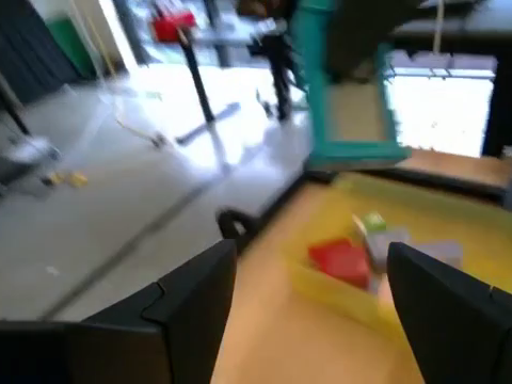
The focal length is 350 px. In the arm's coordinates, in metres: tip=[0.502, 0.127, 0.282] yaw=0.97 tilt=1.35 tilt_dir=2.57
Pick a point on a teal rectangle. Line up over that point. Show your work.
Teal rectangle: at (345, 90)
Spot straight below the gripper: below the picture
Gap right in the picture ≈ 0.020 m
Gap up in the picture ≈ 0.049 m
Picture right, in the arm's axes = (cos(yaw), sin(yaw)) = (cos(0.97), sin(0.97)) = (0.565, 0.825)
Picture up, in the arm's axes = (-sin(yaw), cos(yaw)) = (-0.825, 0.565)
Move = gap right × picture right + gap up × picture up = 0.020 × (0.565, 0.825) + 0.049 × (-0.825, 0.565) = (-0.029, 0.044) m
Goal = tip + move = (0.502, 0.127) + (-0.029, 0.044) = (0.473, 0.171) m
Distance to move = √((-0.029)² + 0.044²) = 0.053 m
Lined up before the move (within 0.02 m)? 0.053 ≥ 0.02, so no
